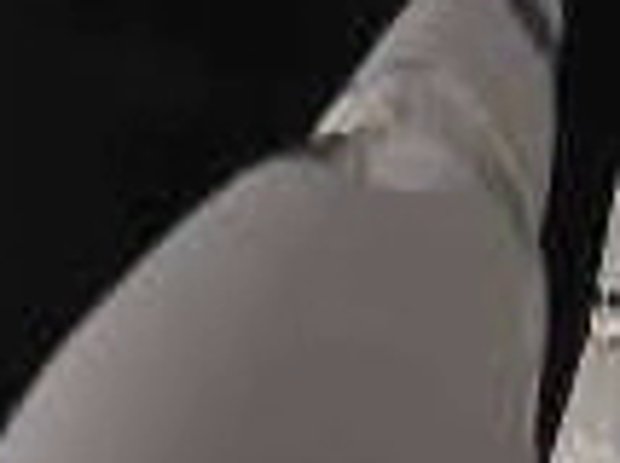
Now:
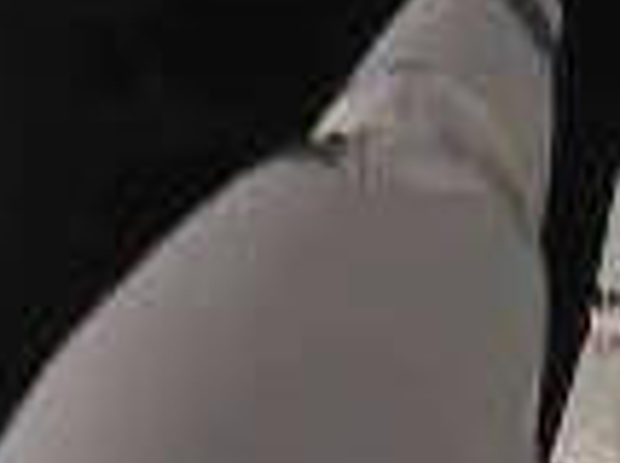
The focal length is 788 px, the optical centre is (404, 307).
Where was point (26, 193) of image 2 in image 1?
[15, 145]
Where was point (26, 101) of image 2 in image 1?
[15, 53]
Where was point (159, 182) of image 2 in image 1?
[146, 136]
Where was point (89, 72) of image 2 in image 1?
[79, 26]
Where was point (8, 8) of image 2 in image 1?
out of view
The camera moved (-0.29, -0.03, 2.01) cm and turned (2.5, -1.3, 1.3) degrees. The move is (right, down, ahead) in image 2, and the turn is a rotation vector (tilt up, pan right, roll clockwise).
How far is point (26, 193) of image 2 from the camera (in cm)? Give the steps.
Same point in image 1: (15, 145)
Lens distortion: too large to triangulate
Depth ≈ 84.7 cm
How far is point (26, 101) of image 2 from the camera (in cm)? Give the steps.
Same point in image 1: (15, 53)
Lens distortion: too large to triangulate
Depth ≈ 88.9 cm
